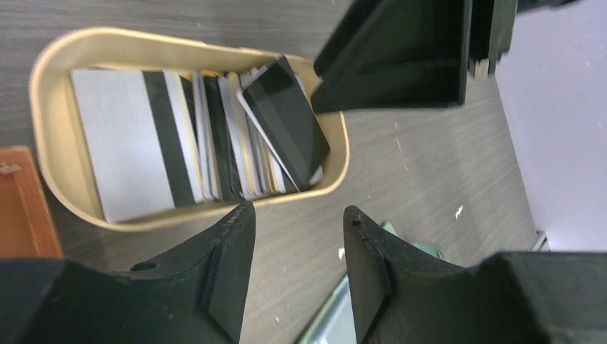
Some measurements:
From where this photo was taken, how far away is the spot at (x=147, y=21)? Close to 8.1 inches.
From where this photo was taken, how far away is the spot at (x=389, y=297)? Close to 2.7 inches.
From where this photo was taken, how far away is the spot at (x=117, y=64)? Close to 7.0 inches.
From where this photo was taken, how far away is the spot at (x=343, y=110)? Close to 7.0 inches.
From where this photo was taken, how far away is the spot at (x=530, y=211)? Close to 23.9 inches.
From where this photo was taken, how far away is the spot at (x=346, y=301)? Close to 10.4 inches.
